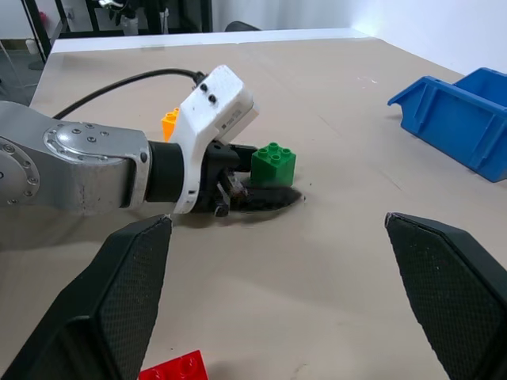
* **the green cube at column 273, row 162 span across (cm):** 4.1
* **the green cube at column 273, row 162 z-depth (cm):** 28.3
